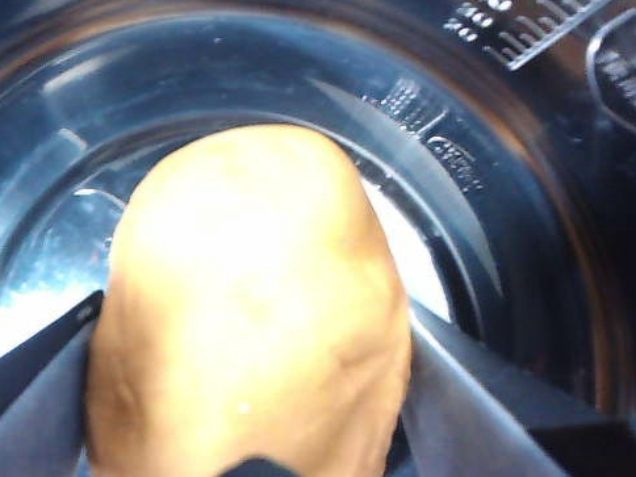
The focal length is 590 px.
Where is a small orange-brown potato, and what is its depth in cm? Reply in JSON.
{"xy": [254, 334], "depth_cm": 9.2}
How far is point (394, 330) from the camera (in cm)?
10.3
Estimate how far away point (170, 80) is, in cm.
14.9
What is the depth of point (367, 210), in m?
0.11
